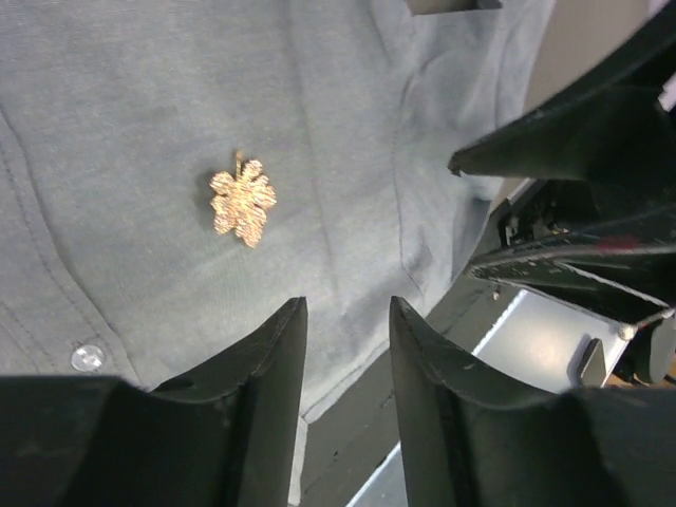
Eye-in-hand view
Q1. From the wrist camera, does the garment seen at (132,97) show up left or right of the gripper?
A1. left

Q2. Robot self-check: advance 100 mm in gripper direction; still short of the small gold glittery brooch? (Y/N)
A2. N

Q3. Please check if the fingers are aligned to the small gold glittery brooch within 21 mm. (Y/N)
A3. N

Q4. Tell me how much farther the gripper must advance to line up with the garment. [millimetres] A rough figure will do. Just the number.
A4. 67

